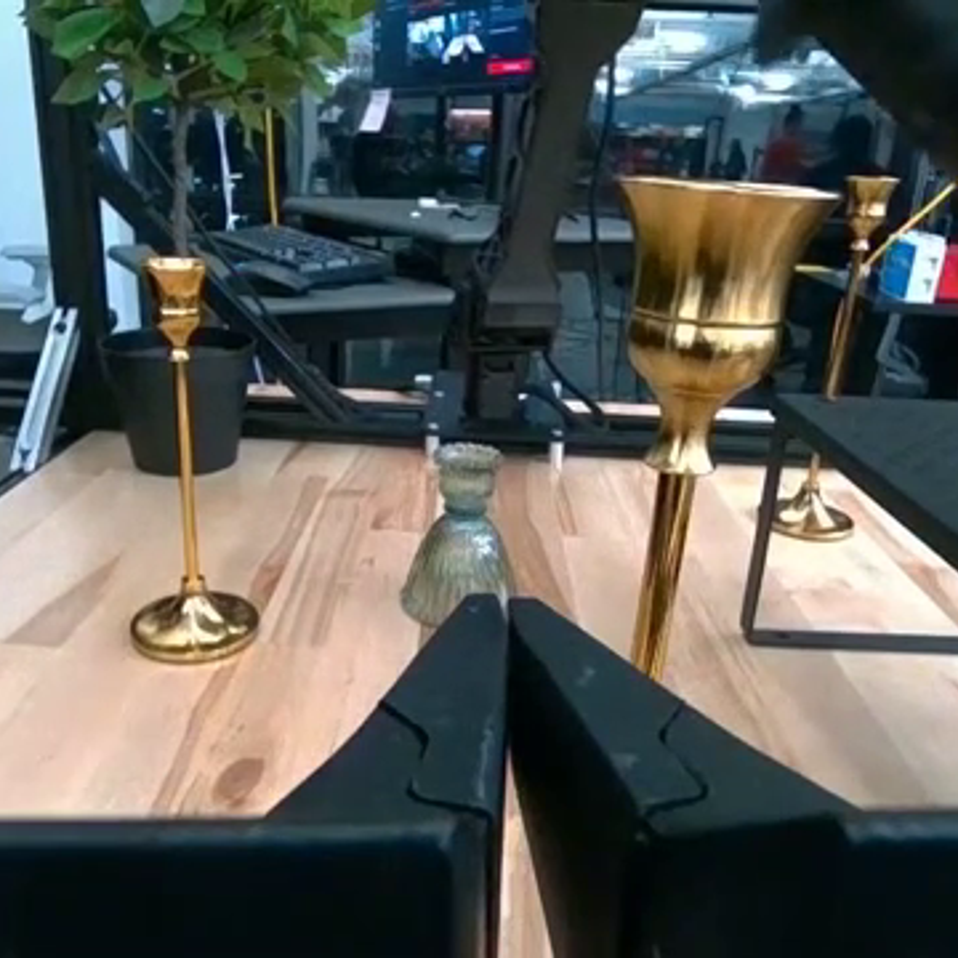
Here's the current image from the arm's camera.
**How long is a straight line from the fingertips to the tall brass candlestick at [195, 626]?**
0.371 m

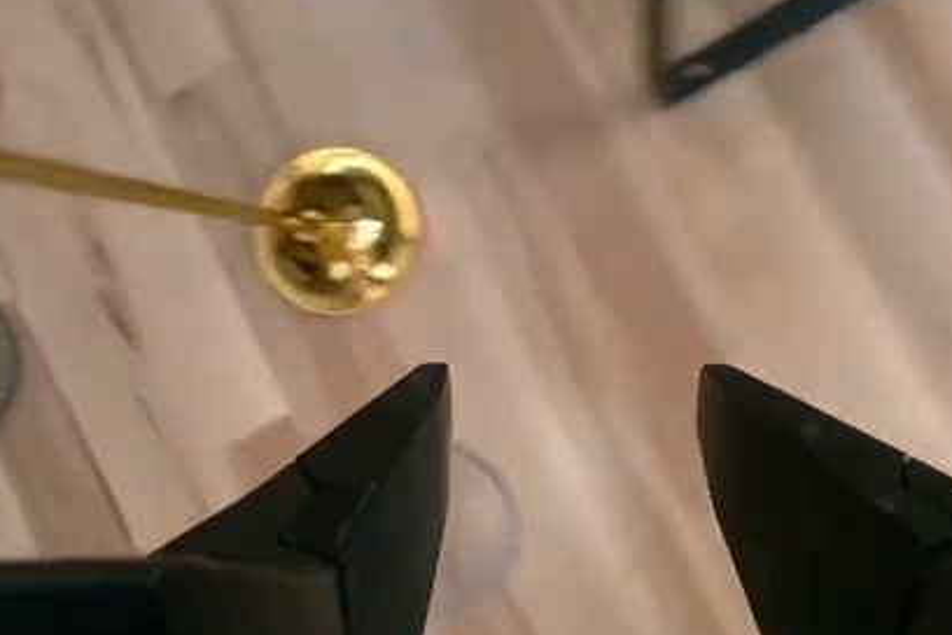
**How long is a straight line from the fingertips to the tall brass candlestick at [339, 218]?**
0.215 m

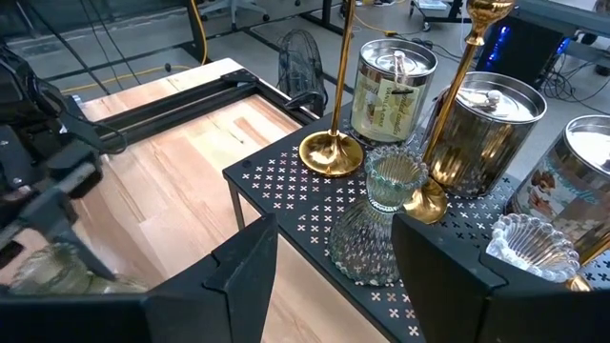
**How long is a straight line from the fingertips to the metal tin at [498, 109]?**
0.217 m

